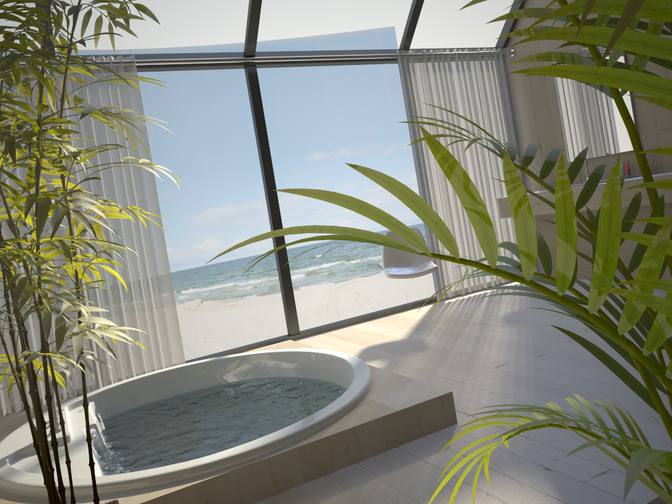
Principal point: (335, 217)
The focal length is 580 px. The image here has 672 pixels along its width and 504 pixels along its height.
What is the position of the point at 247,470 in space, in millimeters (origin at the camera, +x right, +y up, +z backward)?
(-284, -807, -1853)

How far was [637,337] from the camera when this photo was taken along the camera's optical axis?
2.60 feet

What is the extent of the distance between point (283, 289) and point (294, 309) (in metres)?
0.17

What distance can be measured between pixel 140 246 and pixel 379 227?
11859 millimetres

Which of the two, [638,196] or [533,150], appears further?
[533,150]

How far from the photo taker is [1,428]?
2.74 m

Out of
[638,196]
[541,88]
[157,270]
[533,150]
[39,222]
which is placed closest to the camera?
[638,196]

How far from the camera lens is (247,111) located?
48.3 feet

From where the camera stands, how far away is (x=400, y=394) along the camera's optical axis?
2298 millimetres

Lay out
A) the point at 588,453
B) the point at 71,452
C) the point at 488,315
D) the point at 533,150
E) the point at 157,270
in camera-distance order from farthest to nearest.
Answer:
the point at 488,315 > the point at 157,270 > the point at 71,452 > the point at 588,453 > the point at 533,150

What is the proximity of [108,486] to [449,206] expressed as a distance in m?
3.59

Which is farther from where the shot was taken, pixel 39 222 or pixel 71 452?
pixel 71 452

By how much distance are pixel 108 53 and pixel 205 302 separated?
6346 mm

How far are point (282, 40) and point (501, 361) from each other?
43.8 feet

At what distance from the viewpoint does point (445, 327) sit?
387cm

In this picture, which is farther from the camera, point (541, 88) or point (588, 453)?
point (541, 88)

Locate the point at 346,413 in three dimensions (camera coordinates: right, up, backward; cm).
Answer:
(4, -74, -217)

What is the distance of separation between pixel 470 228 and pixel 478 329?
1420mm

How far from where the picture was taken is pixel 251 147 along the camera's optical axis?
1472cm

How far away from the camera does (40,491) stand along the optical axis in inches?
73.3

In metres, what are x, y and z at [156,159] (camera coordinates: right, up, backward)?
(-4.31, 1.39, -13.95)

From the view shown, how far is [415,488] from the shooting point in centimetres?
178

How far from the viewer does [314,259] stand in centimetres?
1500
